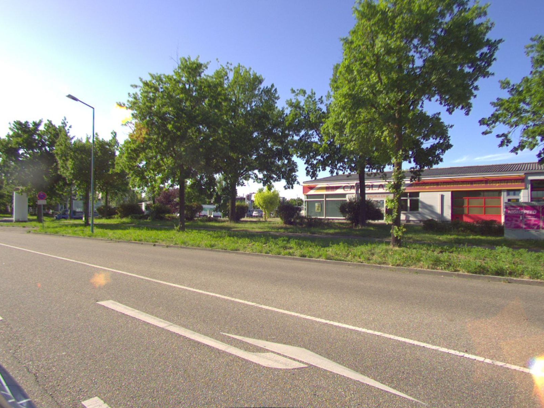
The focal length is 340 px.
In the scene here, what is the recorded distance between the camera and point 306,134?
24.2m

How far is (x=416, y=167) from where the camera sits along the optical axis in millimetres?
19013

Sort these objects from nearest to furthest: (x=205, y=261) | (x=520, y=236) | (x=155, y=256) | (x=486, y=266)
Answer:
(x=486, y=266) → (x=205, y=261) → (x=155, y=256) → (x=520, y=236)

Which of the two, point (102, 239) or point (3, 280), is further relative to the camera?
point (102, 239)

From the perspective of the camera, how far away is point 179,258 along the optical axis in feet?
38.6

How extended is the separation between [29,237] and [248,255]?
17410mm

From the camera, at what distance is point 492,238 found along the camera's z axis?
16127 millimetres

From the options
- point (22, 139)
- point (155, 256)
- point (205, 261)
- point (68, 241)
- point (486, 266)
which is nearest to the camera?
point (486, 266)

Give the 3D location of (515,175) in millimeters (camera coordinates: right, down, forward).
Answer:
(18291, -2109, 25841)

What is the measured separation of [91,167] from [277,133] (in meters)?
14.9

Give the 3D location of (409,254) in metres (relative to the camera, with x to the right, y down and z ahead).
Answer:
(4.37, 1.55, 10.90)

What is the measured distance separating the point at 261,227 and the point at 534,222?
1625 cm

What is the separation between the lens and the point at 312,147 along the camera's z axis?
20790mm

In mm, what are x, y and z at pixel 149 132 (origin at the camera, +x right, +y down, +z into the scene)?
(-6102, -3439, 16743)

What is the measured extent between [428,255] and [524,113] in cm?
1130

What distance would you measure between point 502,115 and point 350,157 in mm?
7512

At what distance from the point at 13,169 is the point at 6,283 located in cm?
3012

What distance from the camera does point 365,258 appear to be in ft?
35.0

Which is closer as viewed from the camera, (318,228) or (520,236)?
(520,236)

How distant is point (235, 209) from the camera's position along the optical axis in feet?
97.0

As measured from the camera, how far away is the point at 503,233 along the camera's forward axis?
681 inches

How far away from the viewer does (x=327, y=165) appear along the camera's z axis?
21.4 m

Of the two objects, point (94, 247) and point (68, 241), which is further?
point (68, 241)
